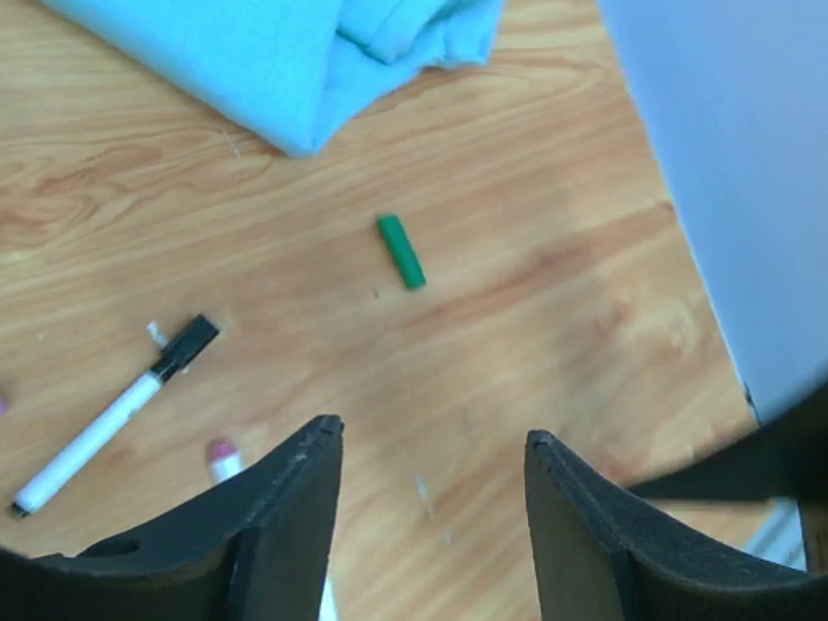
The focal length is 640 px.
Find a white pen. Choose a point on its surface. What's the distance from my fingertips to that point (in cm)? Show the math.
Where the fingertips would meet: at (430, 440), depth ~ 14.9 cm
White pen: at (198, 334), depth ~ 27.2 cm
Ahead = object depth - fingertip depth = 27.2 - 14.9 = 12.3 cm
Right of the fingertips ~ -10.0 cm
Down from the fingertips ~ -3.0 cm
Distance = sqrt(ahead**2 + right**2 + down**2) = sqrt(12.3**2 + (-10.0)**2 + (-3.0)**2) = 16.1 cm
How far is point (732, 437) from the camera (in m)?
0.250
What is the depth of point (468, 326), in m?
0.364
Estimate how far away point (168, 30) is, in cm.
26.7
